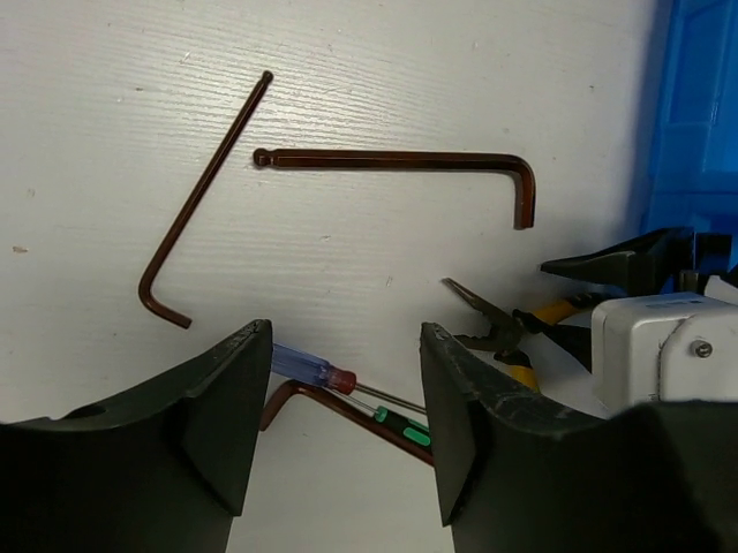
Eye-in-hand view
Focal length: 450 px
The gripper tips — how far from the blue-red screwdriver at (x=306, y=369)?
129 millimeters
